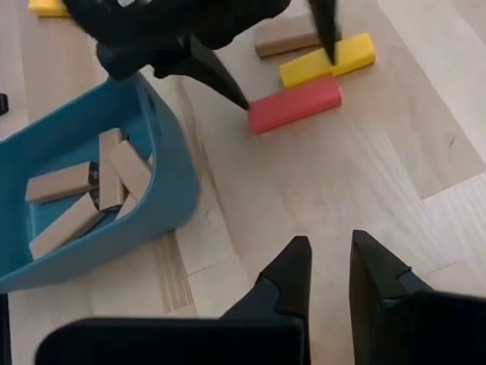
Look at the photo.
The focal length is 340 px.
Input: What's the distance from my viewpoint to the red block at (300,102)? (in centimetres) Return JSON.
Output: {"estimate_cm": 26.5}
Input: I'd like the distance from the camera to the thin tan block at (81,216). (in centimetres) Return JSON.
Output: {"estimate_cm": 29.1}
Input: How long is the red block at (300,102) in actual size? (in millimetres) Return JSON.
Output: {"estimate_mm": 74}
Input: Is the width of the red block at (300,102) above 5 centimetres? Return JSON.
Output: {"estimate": false}
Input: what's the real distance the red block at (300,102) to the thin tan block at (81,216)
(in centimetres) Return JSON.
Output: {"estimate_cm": 21.2}
